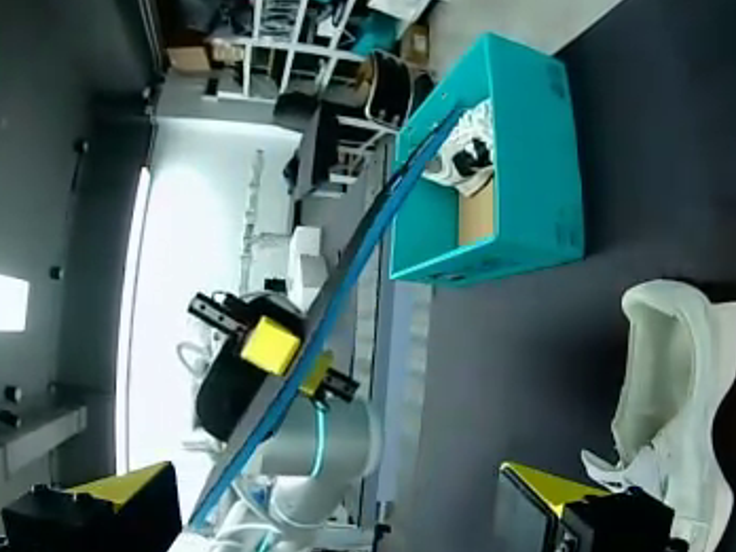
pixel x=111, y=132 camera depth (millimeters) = 4427
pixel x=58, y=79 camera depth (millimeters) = 3315
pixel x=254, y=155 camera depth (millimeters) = 4235
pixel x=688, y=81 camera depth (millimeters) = 350
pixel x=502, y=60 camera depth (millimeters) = 520
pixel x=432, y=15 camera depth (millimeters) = 3246
